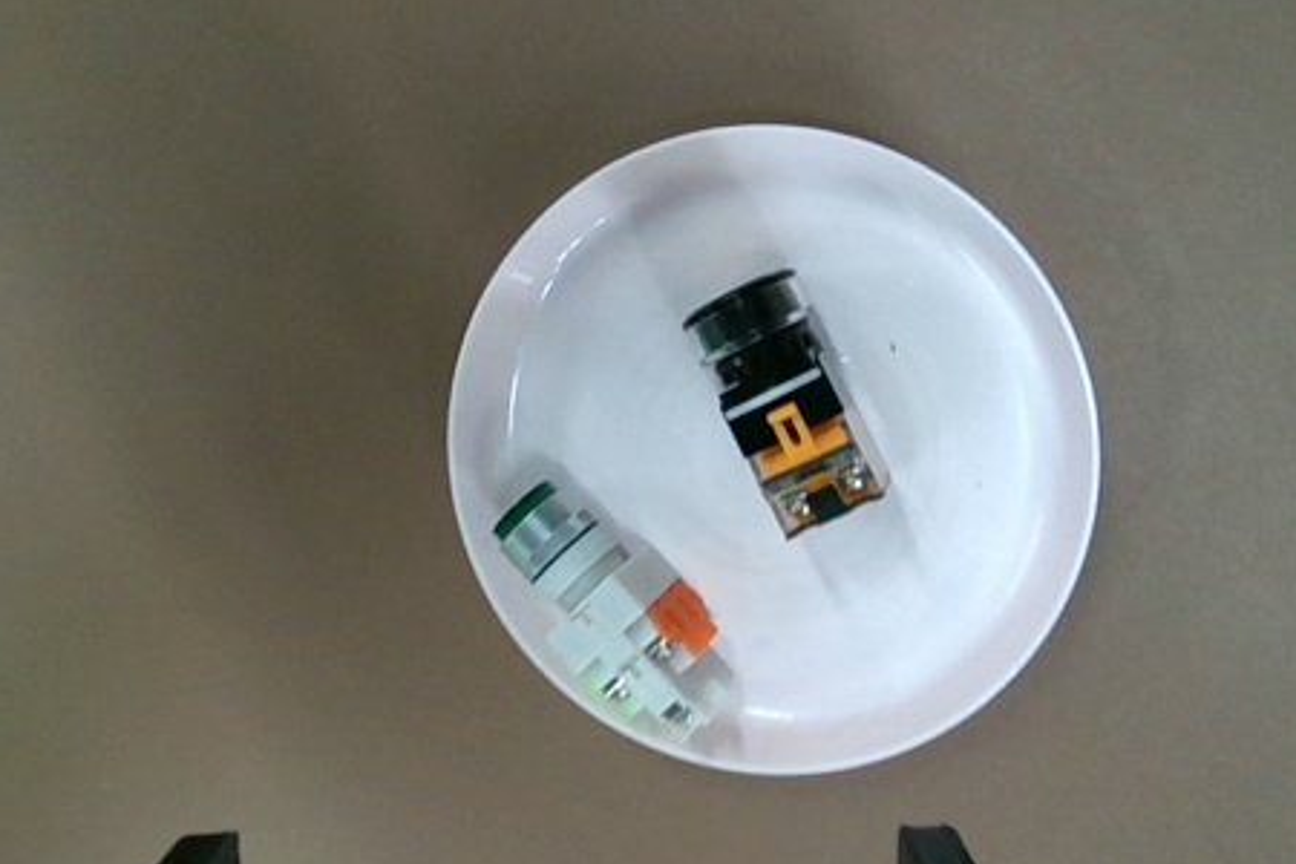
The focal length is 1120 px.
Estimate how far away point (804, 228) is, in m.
0.314
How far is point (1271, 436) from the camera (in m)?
0.293
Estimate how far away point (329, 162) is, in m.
0.356
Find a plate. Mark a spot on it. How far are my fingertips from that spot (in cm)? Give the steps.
Where the fingertips would meet: pixel (569, 848), depth ≈ 16.4 cm
Plate: pixel (983, 367), depth ≈ 30.6 cm
Ahead = object depth - fingertip depth = 30.6 - 16.4 = 14.2 cm
Right of the fingertips ≈ 10.4 cm
Down from the fingertips ≈ -8.0 cm
Total distance = √(ahead² + right² + down²) = √(14.2² + 10.4² + (-8.0)²) = 19.3 cm
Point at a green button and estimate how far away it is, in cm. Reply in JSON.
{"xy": [612, 612], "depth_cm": 31.4}
